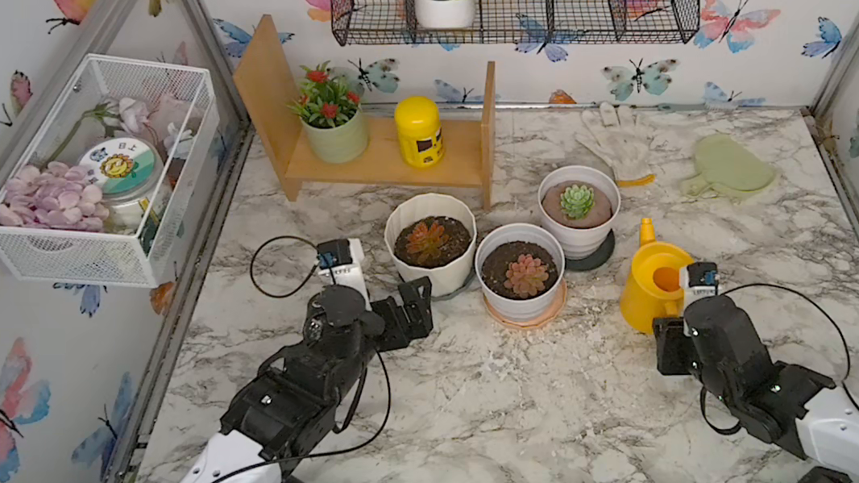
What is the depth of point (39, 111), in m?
0.686
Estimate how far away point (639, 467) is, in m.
0.817
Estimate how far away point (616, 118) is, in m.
1.216
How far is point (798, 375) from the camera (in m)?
0.637
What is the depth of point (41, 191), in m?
0.594
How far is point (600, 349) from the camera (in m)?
0.921
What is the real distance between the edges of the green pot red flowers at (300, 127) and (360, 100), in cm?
10.4
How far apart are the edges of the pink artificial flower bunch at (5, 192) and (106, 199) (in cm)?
8.7
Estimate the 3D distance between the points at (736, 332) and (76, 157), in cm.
74.4
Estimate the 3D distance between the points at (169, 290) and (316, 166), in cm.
32.1
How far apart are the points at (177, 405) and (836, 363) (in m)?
0.964
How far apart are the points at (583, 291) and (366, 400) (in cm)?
36.8
